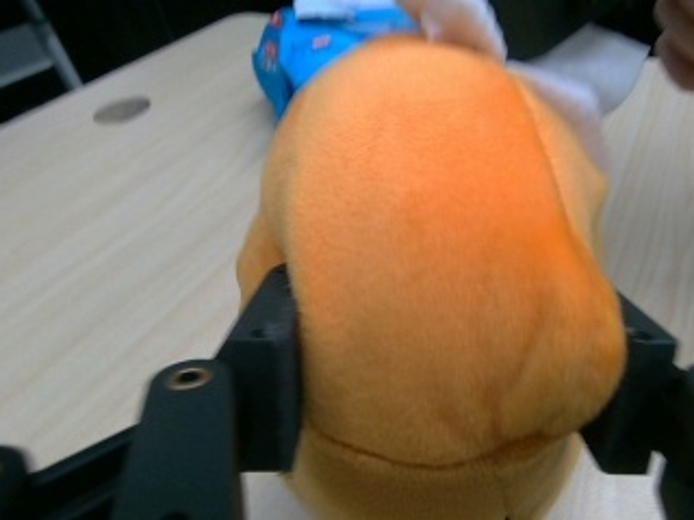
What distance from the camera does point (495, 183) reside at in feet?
0.242

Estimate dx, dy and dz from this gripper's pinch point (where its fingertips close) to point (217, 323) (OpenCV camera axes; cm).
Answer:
(-8.3, 2.4, 12.8)

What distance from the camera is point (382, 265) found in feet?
0.242

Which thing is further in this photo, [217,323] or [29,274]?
[29,274]

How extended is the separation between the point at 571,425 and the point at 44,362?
9.71 inches

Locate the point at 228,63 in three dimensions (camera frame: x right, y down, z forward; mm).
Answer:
(-119, -198, 486)

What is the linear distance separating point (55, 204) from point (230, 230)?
0.140m

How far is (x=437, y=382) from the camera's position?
0.071 metres

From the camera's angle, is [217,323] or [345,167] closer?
[345,167]

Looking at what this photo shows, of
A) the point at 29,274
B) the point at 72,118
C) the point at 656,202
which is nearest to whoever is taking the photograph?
the point at 656,202

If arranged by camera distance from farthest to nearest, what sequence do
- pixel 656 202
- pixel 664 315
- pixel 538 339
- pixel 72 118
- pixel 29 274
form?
pixel 72 118 → pixel 29 274 → pixel 656 202 → pixel 664 315 → pixel 538 339

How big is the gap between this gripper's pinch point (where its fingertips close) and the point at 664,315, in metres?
0.158

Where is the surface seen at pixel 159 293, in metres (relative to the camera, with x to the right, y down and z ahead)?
(-0.100, 0.018, 0.261)

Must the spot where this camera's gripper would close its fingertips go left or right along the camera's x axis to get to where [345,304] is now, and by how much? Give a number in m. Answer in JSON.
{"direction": "left", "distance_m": 0.019}

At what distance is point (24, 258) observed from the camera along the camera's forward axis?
0.980 feet

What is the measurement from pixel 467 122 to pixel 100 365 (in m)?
0.219

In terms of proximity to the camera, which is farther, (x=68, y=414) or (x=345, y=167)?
(x=68, y=414)

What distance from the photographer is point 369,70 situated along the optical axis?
8.5 centimetres

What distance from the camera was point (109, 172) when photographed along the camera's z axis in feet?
1.183

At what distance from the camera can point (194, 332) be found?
0.782 feet

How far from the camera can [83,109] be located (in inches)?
17.70

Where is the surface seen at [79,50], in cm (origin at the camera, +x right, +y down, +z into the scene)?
(-99.9, -78.5, 184.2)

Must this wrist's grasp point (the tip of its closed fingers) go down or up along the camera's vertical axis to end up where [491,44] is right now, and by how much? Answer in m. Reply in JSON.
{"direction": "up", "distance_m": 0.058}

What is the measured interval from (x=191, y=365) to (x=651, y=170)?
0.308 metres

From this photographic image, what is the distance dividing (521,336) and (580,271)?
1.4 centimetres

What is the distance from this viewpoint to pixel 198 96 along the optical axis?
0.438 meters

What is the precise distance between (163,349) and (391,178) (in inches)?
7.58
